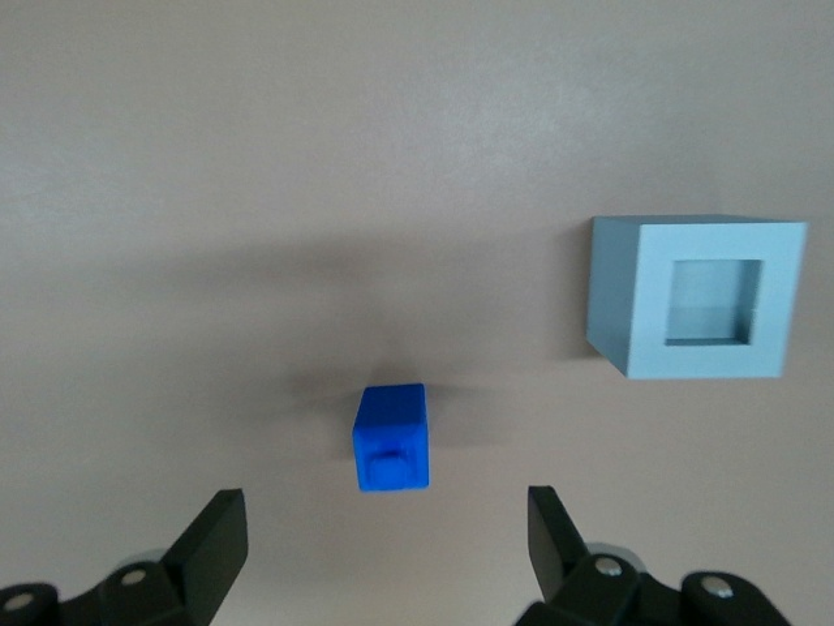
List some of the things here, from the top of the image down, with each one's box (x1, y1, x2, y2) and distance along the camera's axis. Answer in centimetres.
1. blue block: [586, 215, 807, 378], 29.4 cm
2. blue block: [353, 383, 430, 492], 31.3 cm

